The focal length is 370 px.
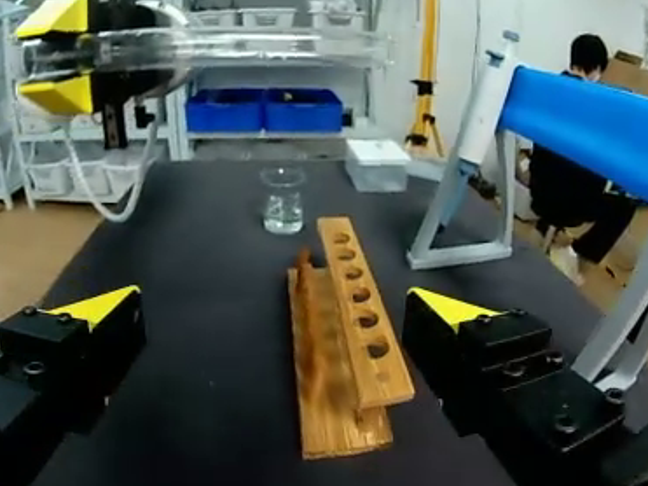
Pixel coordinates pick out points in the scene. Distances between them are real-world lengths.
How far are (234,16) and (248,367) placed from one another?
1841mm

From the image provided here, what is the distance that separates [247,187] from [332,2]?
4.406 ft

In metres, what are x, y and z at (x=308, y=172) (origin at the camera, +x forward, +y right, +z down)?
(0.773, -0.033, -0.150)

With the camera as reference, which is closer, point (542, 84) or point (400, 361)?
point (400, 361)

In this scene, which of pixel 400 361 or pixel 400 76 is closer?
pixel 400 361

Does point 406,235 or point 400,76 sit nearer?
point 406,235

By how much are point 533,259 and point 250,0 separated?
7.052ft

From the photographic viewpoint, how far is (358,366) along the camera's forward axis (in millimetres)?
235

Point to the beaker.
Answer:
(282, 200)

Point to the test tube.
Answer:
(233, 51)

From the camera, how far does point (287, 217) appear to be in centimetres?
53.2

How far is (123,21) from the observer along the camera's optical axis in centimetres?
17.7

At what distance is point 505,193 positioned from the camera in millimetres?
453

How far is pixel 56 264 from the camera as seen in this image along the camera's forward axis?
153.6cm

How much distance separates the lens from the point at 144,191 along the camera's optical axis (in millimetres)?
647

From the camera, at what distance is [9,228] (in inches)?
67.48

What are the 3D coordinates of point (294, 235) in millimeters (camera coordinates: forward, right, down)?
(545, -44, -12)

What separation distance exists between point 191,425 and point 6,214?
2.595 meters

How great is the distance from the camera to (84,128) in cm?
175.2
